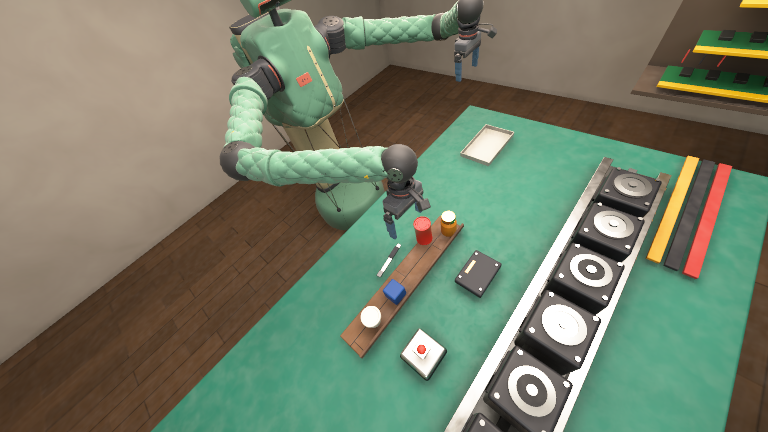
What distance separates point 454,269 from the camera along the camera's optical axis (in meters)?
0.884

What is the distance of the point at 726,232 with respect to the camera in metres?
0.783

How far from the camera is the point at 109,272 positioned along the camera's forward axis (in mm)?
2192

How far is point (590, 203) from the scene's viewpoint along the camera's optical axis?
2.982 feet

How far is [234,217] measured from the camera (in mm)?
2362

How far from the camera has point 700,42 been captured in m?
1.006

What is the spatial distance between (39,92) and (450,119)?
2821 mm

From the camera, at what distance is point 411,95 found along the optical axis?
2.950 meters

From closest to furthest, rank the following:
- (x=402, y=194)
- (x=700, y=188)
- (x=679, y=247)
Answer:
(x=402, y=194)
(x=679, y=247)
(x=700, y=188)

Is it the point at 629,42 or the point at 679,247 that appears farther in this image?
the point at 629,42

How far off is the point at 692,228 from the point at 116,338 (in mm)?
3081

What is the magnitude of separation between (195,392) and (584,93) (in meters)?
3.155

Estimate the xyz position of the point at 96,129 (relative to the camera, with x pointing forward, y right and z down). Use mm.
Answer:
(1791, -1914, -576)

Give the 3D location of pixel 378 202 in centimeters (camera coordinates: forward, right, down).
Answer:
(112.4, -2.3, -5.6)

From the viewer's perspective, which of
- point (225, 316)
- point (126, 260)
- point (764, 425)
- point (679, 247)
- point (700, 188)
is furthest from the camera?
point (126, 260)

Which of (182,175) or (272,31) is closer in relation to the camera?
(272,31)

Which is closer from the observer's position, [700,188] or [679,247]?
[679,247]

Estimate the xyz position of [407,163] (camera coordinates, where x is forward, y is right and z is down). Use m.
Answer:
(0.586, 0.051, -0.114)

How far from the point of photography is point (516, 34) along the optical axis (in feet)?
7.630

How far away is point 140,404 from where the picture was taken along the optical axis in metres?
1.572

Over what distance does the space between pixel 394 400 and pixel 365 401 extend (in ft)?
0.257

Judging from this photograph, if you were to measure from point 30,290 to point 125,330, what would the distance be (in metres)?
0.720

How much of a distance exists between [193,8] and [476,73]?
8.140 feet
